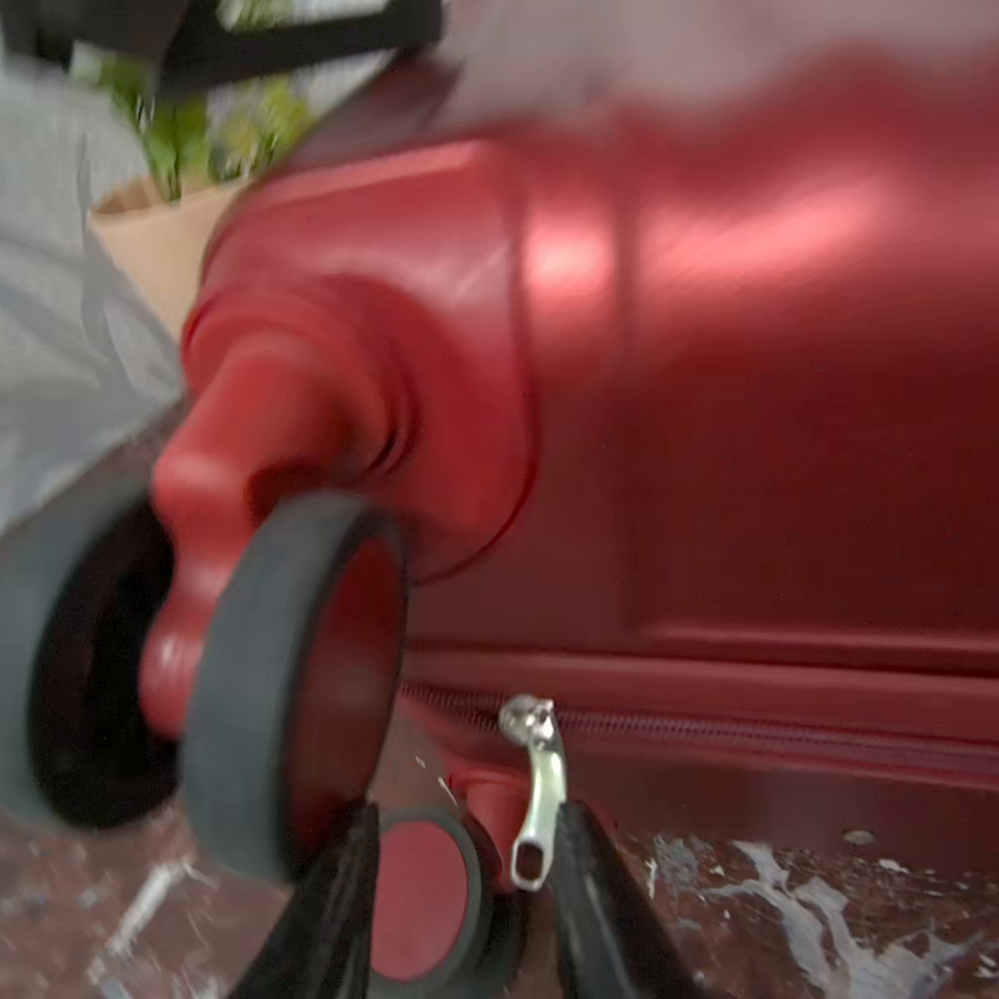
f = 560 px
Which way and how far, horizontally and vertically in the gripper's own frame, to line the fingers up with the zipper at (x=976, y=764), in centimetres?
right 12.6 / down 2.8
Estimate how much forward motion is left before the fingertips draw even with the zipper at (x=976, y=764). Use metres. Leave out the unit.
0.036
